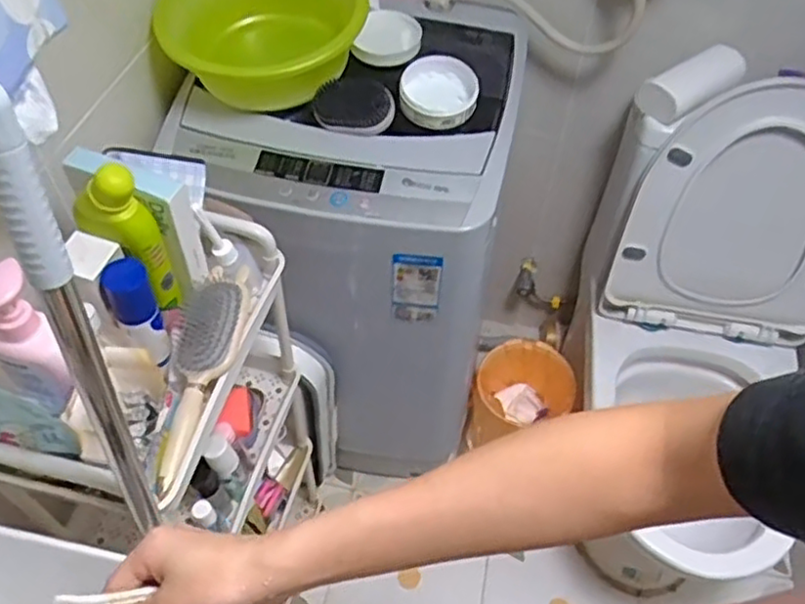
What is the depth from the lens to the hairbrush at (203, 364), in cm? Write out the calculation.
Edges: (211, 276), (166, 492)
True size parallel to the image plane ≈ 22.3 cm
Size in pixels = √((211 - 166)² + (492 - 276)²) = 221 px
Focal length ≈ 680 px
Distance from the camera = focal length · true size / size in pixels = 680 · 22.3 / 221 = 68.6 cm
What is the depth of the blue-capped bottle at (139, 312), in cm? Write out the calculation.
Edges: (121, 258), (161, 368)
True size parallel to the image plane ≈ 11.4 cm
Size in pixels = √((161 - 121)² + (368 - 258)²) = 117 px
Distance from the camera = focal length · true size / size in pixels = 680 · 11.4 / 117 = 66.3 cm
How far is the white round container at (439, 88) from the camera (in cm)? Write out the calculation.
Edges: (398, 91), (479, 91)
True size parallel to the image plane ≈ 10.8 cm
Size in pixels = 479 - 398 = 81 px
Distance from the camera = focal length · true size / size in pixels = 680 · 10.8 / 81 = 90.7 cm
